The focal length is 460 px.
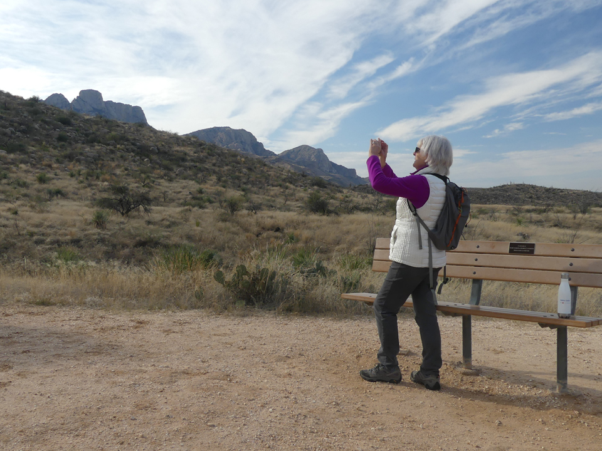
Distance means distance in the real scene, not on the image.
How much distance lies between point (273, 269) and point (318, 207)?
18.4 metres

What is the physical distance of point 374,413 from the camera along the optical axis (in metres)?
3.07

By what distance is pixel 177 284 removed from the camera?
6.77 metres

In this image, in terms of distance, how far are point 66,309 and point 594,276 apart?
5792 millimetres

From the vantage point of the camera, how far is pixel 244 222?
19.4 meters

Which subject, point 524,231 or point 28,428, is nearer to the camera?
point 28,428

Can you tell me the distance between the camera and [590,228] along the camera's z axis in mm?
23897

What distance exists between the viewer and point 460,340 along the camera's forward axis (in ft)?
16.7

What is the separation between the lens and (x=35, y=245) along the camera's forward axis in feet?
44.6

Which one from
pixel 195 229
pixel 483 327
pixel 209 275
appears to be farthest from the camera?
pixel 195 229

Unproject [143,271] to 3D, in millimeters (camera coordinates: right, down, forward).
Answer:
(-2890, 846, 8388)

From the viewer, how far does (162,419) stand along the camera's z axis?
2.73 metres

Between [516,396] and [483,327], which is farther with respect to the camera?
[483,327]

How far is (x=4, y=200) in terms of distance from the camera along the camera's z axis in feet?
63.1

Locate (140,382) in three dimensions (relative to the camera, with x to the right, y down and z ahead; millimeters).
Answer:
(-1175, 1150, 3342)

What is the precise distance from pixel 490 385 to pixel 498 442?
1.10 m

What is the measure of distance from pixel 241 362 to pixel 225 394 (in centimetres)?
80

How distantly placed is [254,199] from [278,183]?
11347 millimetres

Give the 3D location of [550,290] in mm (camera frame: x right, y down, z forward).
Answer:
(4337, 1144, 8354)

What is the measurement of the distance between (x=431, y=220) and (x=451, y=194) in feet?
0.77

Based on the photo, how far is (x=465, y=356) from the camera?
4101 mm

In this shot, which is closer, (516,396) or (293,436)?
(293,436)

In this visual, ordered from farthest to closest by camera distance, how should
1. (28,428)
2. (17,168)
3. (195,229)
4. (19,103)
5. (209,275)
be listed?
(19,103) > (17,168) > (195,229) > (209,275) > (28,428)
